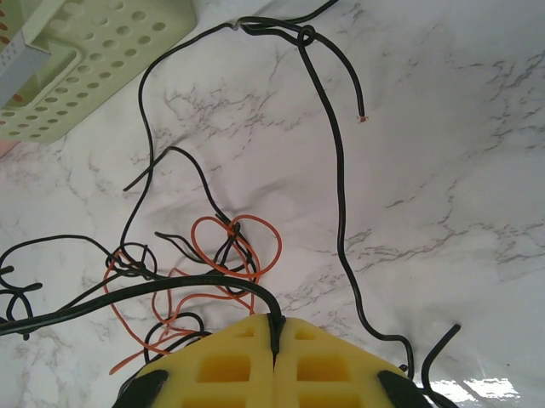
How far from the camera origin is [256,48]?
0.203 meters

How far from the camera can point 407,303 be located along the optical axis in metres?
0.164

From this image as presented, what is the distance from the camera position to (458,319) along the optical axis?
153 millimetres

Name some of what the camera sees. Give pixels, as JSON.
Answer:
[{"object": "black strand", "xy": [154, 284]}]

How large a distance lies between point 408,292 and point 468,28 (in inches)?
4.91

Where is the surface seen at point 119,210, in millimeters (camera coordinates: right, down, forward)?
(-123, 3, 269)

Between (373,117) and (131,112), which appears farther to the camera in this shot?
(131,112)

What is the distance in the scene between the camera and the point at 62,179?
30.9 centimetres

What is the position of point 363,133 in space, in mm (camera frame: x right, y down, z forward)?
(47, -38, 173)

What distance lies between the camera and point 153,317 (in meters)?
0.253

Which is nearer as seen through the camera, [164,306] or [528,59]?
[528,59]

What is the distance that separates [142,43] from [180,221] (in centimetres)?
12.1

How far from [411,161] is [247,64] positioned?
11.5 centimetres

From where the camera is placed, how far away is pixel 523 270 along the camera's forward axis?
14.1cm

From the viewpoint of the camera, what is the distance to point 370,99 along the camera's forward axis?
0.170 metres

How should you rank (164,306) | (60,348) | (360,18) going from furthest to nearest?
(60,348)
(164,306)
(360,18)

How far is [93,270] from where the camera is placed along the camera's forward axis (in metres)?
0.288

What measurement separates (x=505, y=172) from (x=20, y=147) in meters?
0.418
